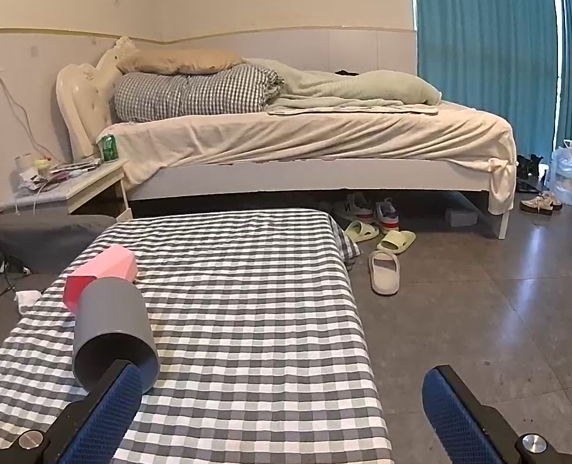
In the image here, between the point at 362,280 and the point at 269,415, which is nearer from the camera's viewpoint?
the point at 269,415

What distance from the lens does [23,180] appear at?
1.085 metres

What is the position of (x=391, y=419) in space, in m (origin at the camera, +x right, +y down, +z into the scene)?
(0.264, 0.461, 0.779)

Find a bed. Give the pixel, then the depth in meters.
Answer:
(314, 133), 1.513 meters

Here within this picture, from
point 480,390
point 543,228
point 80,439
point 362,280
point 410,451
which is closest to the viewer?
point 80,439

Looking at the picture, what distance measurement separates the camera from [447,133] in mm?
1443

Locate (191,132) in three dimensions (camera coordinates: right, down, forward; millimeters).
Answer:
(-420, -455, 1546)

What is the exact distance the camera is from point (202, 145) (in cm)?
156.3

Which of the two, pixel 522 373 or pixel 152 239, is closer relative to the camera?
pixel 152 239

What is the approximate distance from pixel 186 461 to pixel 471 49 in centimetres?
346.2

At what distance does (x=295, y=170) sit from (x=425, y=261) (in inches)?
27.01

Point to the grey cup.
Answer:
[112,333]

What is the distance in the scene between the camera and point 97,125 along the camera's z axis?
1598 millimetres

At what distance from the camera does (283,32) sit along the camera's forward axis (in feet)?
8.684

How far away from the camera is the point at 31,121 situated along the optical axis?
1.256 metres

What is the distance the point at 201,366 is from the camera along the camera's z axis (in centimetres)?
29.2

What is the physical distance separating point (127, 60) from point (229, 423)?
87.00 inches

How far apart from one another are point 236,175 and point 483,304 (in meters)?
1.147

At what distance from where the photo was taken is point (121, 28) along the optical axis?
1968 millimetres
